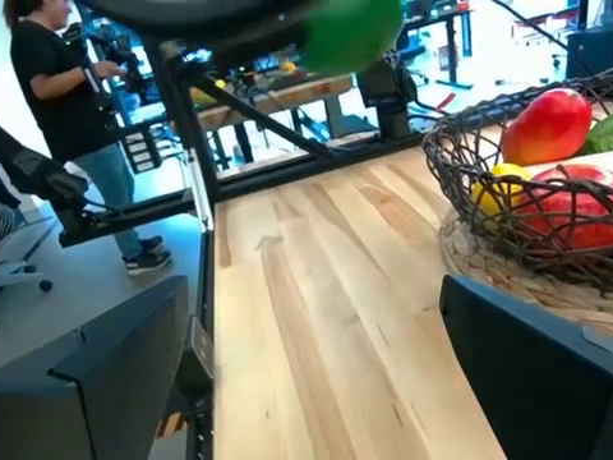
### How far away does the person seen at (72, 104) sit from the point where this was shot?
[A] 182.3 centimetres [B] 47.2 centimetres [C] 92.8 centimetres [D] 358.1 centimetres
[A] 182.3 centimetres

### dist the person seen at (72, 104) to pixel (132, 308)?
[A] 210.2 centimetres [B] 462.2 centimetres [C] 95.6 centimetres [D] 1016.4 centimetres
[A] 210.2 centimetres

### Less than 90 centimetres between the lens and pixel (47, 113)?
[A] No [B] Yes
[A] No

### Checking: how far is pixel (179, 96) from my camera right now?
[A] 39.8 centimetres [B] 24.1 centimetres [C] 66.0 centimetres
[C] 66.0 centimetres

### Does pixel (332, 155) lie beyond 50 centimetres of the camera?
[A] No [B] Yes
[B] Yes

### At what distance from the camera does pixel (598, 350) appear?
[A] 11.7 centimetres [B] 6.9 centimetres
[B] 6.9 centimetres

